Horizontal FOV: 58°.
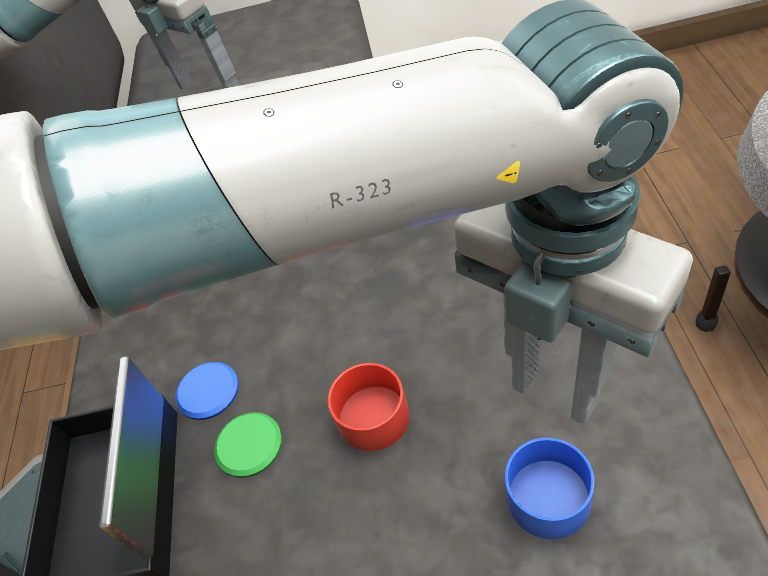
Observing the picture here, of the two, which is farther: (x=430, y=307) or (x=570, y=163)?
(x=430, y=307)

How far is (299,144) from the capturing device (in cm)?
25.4

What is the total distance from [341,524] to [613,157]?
0.598m

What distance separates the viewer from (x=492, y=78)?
0.904 ft

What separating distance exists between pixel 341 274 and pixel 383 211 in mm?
742

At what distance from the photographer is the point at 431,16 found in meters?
2.282

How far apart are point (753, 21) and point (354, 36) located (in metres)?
1.693

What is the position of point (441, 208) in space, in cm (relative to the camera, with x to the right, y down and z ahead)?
(2.4, -3.3, 28.9)

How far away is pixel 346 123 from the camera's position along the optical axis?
0.852 feet

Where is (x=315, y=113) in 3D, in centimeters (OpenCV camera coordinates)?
(-2.6, -6.5, 25.8)

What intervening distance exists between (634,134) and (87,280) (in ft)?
0.743

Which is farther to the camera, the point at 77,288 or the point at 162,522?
the point at 162,522

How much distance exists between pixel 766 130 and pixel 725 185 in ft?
2.798

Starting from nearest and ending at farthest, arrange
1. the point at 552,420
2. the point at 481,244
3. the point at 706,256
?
the point at 481,244 → the point at 552,420 → the point at 706,256

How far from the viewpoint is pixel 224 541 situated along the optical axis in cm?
79.4

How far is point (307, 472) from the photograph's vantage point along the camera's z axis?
82.9 centimetres

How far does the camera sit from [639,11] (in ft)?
7.810

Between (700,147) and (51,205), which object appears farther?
(700,147)

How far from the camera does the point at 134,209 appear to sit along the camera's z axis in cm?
23.8

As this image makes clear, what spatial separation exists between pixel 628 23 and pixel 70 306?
2.546 metres

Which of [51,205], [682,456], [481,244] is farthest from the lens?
[682,456]

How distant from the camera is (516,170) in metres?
0.287

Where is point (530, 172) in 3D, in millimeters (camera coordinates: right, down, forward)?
(61, -48, 291)
